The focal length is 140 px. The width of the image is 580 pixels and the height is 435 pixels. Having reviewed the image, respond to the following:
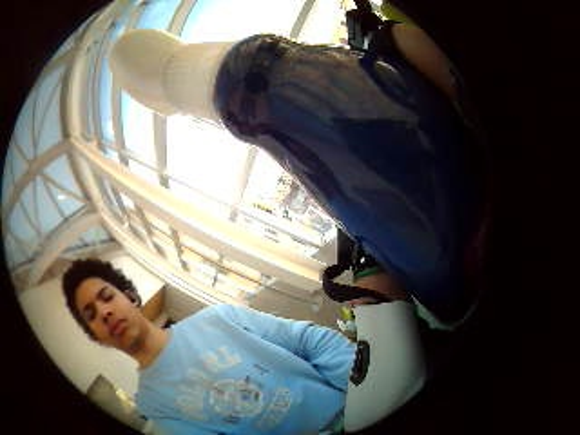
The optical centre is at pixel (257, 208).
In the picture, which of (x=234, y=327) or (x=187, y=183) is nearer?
(x=234, y=327)

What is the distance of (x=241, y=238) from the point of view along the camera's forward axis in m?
1.48

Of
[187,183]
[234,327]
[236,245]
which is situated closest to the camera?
[234,327]

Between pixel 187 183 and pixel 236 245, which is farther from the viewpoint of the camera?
pixel 187 183

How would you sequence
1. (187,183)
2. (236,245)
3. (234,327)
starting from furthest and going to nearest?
(187,183), (236,245), (234,327)

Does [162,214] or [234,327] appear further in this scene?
[162,214]

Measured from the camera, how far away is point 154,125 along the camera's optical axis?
1.45m

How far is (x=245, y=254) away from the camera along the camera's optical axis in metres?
1.32

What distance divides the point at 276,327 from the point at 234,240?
45.23 inches

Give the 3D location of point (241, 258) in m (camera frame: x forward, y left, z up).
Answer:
(1.356, 0.153, -0.505)

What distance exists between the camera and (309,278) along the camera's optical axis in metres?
1.22

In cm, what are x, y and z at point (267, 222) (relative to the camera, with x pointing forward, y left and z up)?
(181.3, -13.0, -18.2)

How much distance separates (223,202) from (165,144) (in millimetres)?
1214

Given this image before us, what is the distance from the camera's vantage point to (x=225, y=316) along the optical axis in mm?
311

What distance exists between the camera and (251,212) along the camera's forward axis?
1.87 m

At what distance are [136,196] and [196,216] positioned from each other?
3.204ft

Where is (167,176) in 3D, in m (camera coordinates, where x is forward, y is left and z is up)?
(2.008, 1.454, 0.510)

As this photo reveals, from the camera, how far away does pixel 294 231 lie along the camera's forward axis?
176.6cm

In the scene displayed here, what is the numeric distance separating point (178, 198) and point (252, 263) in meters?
1.19

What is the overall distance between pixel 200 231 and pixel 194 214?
10.58 inches

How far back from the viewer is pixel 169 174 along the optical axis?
1.98 meters

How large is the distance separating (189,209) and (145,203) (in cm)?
64.8

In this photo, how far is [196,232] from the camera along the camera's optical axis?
4.664 ft
